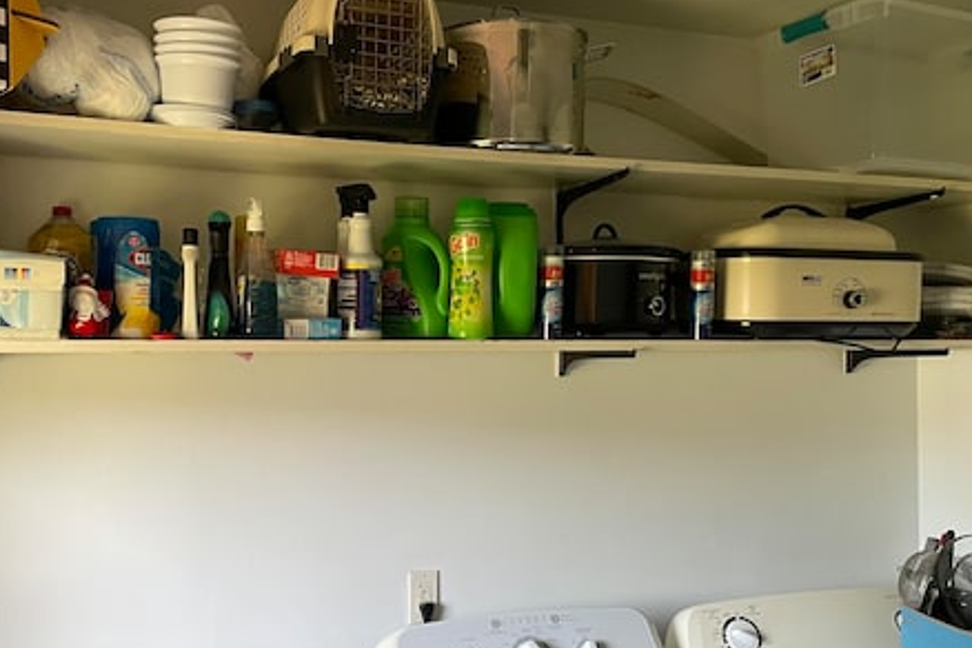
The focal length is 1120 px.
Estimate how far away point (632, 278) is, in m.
2.002
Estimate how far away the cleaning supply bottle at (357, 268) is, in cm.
184.2
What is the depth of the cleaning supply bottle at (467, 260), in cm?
191.1
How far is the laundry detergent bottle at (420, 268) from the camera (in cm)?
193.1
